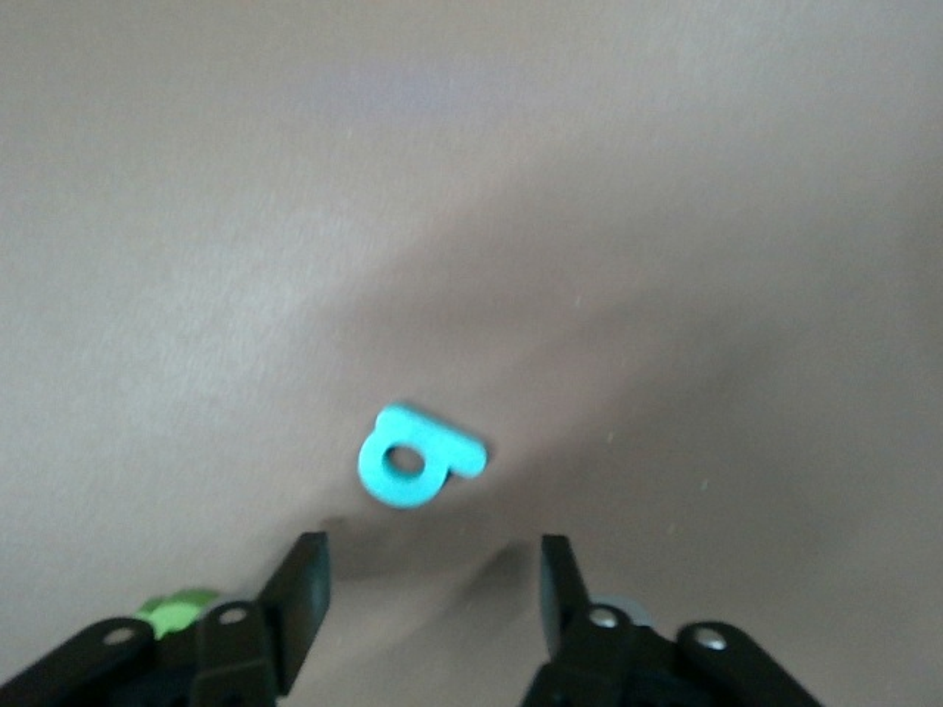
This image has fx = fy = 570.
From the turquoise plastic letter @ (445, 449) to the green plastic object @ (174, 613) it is 8.7 centimetres.
